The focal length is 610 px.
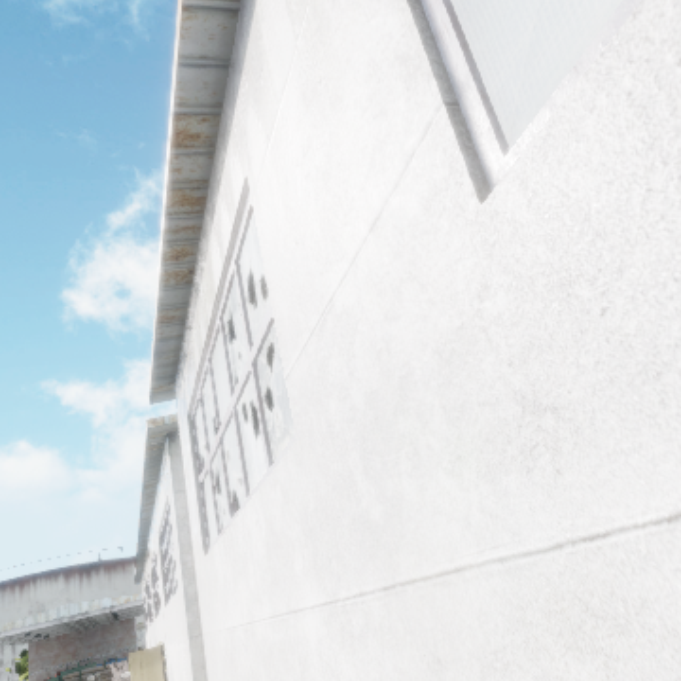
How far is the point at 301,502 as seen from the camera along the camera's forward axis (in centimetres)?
381

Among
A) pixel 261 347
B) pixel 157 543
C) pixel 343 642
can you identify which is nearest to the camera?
pixel 343 642

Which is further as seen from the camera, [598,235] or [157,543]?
[157,543]

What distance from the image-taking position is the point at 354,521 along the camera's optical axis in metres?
2.96

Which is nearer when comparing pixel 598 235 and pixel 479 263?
pixel 598 235

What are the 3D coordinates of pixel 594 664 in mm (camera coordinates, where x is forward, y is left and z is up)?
(1451, -626, -797)

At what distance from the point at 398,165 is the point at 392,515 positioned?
142cm

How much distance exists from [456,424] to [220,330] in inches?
190

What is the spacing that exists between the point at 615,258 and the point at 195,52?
431 centimetres

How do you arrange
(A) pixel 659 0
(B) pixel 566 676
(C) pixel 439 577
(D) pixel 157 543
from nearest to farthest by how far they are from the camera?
(A) pixel 659 0 < (B) pixel 566 676 < (C) pixel 439 577 < (D) pixel 157 543

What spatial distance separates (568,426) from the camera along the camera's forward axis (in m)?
1.48

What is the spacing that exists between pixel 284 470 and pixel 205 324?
10.9 ft

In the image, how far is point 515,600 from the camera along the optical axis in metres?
1.75

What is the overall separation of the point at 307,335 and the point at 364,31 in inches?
63.8

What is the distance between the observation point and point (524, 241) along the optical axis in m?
1.59

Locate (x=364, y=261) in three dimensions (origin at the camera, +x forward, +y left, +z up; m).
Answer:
(2.63, -0.11, 0.34)

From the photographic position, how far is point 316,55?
9.86 ft

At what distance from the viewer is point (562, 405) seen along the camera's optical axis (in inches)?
58.8

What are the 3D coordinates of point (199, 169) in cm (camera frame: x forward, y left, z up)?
(593, 134, 165)

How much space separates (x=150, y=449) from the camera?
14.0 metres

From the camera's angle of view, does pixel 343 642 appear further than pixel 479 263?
Yes

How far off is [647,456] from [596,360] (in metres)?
0.24

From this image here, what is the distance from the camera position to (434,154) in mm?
2004
